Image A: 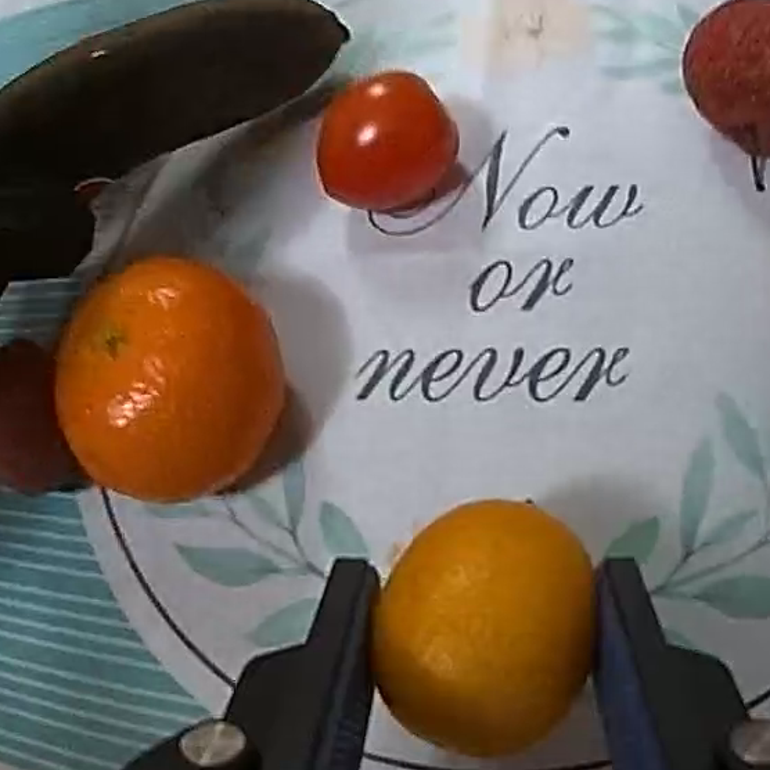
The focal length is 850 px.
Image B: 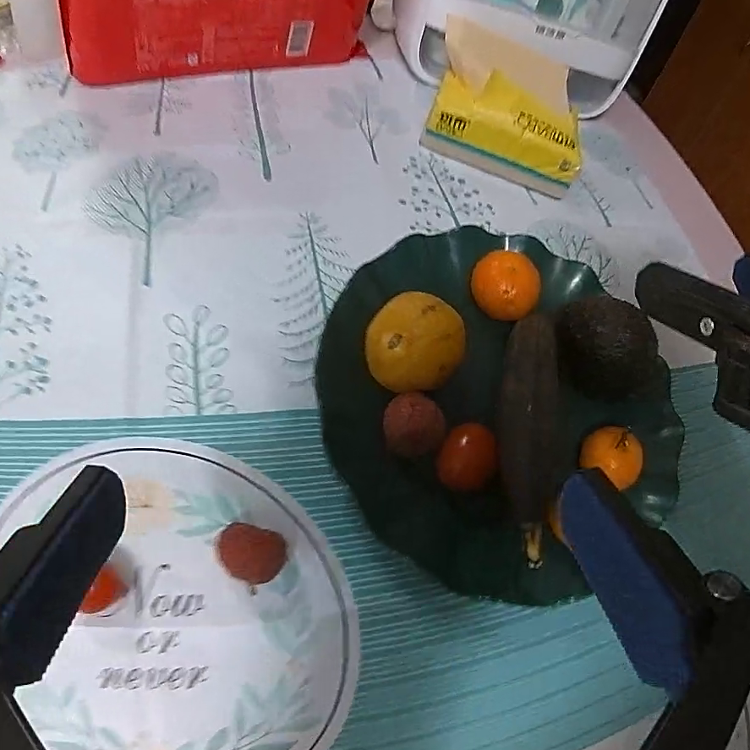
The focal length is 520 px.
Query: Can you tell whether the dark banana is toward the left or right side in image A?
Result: left
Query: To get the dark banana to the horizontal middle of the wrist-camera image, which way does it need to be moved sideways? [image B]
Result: left
